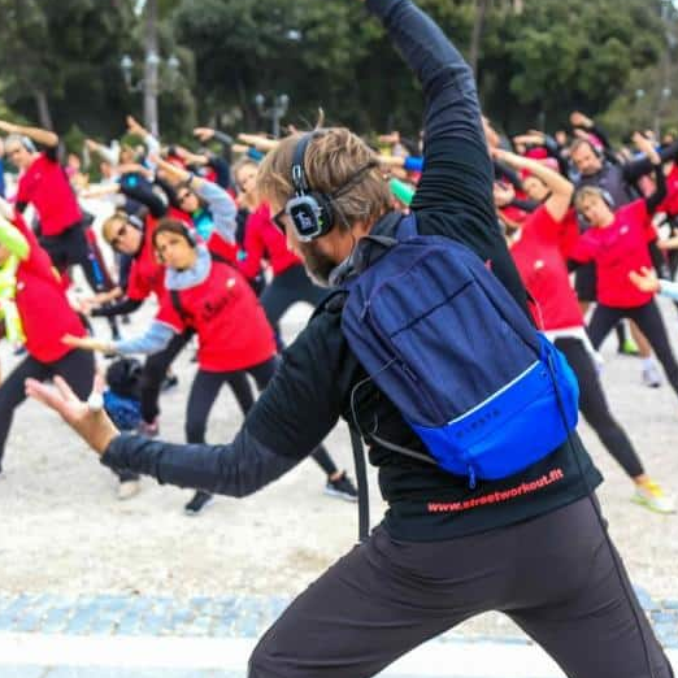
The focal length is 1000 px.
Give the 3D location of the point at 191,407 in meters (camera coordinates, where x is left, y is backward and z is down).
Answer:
(0.79, -5.37, 0.36)

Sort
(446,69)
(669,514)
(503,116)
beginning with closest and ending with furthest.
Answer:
1. (446,69)
2. (669,514)
3. (503,116)

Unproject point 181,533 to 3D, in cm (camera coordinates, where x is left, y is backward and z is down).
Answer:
(76, -484, 93)

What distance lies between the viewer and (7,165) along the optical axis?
2011 cm

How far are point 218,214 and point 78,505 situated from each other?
2.31m

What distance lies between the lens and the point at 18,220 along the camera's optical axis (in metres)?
5.65

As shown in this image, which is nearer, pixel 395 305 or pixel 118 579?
pixel 395 305

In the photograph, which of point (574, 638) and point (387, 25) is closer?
point (574, 638)

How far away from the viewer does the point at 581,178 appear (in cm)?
760

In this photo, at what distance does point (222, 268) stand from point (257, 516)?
1356 millimetres

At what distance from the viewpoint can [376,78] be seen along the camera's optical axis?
46.9 meters

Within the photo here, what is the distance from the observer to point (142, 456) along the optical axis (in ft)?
6.61

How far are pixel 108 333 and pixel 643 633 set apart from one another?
27.1 ft

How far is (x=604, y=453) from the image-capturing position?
238 inches

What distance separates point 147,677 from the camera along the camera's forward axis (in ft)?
10.9

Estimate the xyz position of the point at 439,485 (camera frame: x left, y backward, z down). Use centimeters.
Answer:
(-19, -188, 27)

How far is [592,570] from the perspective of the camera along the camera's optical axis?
1940mm

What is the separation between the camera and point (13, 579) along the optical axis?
14.2ft

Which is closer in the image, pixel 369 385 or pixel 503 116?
pixel 369 385

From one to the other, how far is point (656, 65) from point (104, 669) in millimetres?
51128

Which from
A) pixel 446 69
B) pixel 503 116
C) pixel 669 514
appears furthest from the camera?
pixel 503 116

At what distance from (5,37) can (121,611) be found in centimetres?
3930

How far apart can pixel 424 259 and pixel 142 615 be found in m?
2.50
